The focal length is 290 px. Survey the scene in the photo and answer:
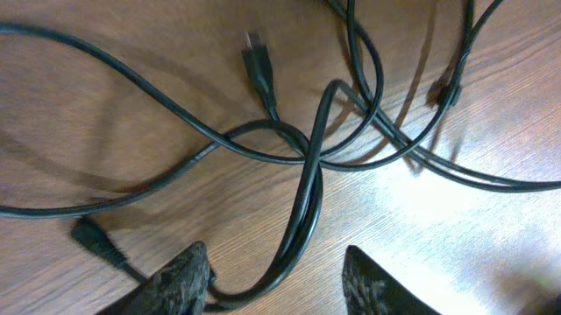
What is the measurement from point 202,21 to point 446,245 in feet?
0.989

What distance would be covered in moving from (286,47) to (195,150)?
10.1 centimetres

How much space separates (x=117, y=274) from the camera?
188 millimetres

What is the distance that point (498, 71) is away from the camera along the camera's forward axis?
28.6cm

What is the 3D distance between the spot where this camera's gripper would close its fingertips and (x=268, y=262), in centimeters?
13.7

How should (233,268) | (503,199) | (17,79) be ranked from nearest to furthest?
1. (17,79)
2. (233,268)
3. (503,199)

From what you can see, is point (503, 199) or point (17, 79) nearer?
point (17, 79)

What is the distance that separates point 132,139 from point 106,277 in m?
0.093

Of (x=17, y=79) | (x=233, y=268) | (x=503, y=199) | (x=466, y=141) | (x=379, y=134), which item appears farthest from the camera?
(x=503, y=199)

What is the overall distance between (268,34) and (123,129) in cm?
11.9

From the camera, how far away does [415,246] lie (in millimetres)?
273

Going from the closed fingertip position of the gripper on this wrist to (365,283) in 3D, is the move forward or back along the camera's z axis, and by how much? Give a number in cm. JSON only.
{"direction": "back", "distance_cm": 2.2}

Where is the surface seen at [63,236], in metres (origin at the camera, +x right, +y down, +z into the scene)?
(-0.136, 0.049, 0.176)

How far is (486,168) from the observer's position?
294 millimetres

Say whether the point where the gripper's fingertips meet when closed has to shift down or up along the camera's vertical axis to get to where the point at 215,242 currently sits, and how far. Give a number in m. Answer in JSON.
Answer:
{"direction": "down", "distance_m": 0.028}

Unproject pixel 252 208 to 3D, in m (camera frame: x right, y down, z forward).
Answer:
(-0.022, 0.038, 0.215)

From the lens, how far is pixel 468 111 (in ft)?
0.912

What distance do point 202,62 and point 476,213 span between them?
0.305 meters

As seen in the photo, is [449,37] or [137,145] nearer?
[137,145]

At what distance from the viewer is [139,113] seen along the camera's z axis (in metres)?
0.184

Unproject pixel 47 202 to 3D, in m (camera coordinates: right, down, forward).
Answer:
(-0.142, 0.027, 0.172)

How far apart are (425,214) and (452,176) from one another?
4.7 centimetres

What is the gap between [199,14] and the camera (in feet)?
0.623

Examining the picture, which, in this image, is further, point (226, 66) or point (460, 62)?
point (460, 62)

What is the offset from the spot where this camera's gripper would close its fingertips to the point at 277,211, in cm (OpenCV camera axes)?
(-0.2, 0.8, 12.7)

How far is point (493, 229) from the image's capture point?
0.308 meters

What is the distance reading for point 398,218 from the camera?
0.861 ft
